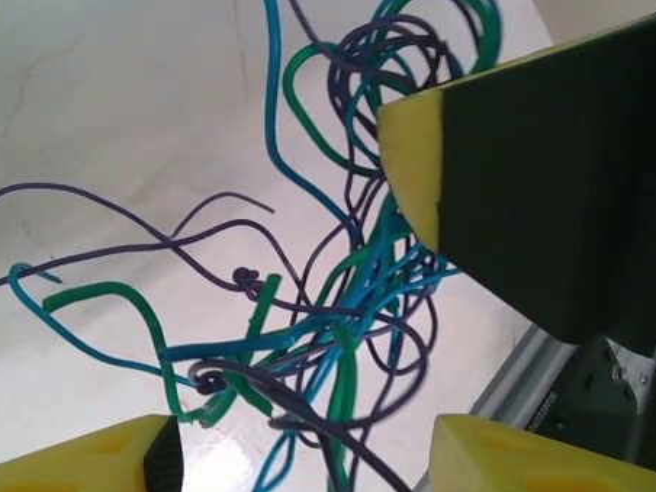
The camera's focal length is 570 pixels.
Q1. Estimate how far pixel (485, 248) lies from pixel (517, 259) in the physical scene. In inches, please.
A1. 0.3 in

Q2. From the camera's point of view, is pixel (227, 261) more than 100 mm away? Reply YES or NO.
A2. YES

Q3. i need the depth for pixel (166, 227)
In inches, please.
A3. 9.6 in

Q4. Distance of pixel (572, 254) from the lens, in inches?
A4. 4.1 in

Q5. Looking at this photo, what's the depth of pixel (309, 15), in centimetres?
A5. 32.1 cm

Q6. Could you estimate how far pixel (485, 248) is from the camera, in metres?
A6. 0.118 m

